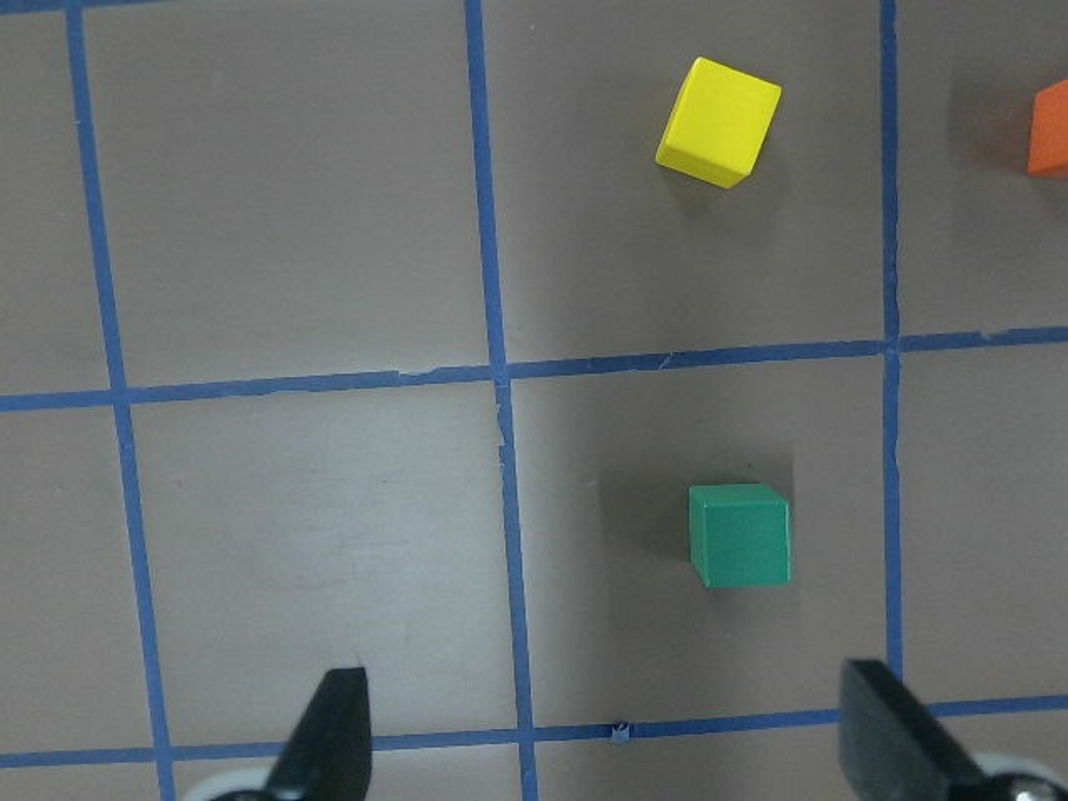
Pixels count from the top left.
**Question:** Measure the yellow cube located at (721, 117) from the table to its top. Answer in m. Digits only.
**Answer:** 0.050

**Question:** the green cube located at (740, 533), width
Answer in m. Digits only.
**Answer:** 0.054

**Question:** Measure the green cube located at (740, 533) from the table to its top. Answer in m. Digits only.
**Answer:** 0.051

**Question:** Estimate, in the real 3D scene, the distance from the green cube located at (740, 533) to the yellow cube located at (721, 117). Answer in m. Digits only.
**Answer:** 0.228

